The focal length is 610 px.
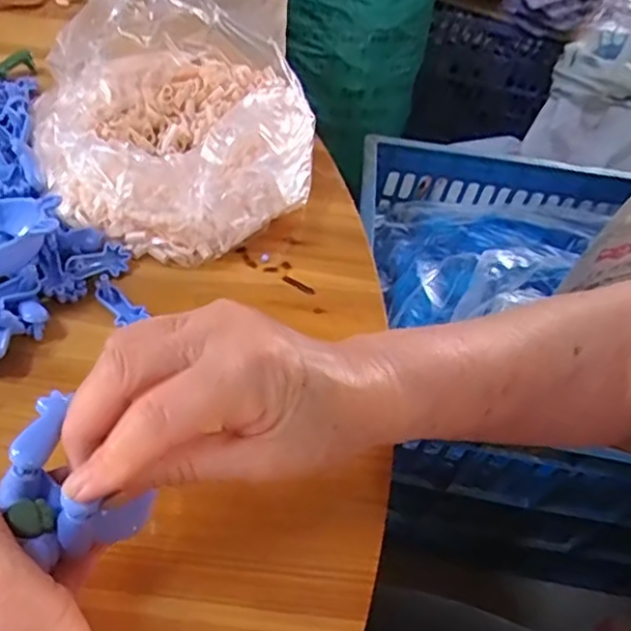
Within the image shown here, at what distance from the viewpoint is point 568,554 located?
1.02m

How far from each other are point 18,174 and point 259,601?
0.974 ft

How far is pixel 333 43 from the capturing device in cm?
146.4

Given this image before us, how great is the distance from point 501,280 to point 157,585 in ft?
2.88

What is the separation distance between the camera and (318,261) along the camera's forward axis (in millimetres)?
405

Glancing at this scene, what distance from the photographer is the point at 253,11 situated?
0.84m

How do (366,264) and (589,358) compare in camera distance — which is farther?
(366,264)

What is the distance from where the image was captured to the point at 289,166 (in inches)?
15.97

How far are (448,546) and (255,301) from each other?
0.79 metres

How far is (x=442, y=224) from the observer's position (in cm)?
124.1

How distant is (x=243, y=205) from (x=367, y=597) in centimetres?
24.4

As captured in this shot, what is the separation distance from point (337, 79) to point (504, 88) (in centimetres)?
54.2

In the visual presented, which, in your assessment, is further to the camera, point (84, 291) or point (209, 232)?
point (209, 232)

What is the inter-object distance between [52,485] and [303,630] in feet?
0.40

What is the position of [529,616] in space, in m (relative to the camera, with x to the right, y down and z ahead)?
(0.354, 0.511, 1.028)

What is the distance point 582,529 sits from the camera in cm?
95.2

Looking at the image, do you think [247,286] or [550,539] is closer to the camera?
[247,286]

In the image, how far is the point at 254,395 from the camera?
19.4cm

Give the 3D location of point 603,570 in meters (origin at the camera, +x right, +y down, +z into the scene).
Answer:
(0.474, 0.434, 1.057)

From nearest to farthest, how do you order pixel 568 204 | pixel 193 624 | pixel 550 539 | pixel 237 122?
pixel 193 624 < pixel 237 122 < pixel 550 539 < pixel 568 204

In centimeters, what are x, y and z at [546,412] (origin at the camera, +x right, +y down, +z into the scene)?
(11.0, 5.0, 31.7)

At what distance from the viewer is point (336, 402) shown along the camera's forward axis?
21.8 cm

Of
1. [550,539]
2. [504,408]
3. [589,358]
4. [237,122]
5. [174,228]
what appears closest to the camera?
[504,408]
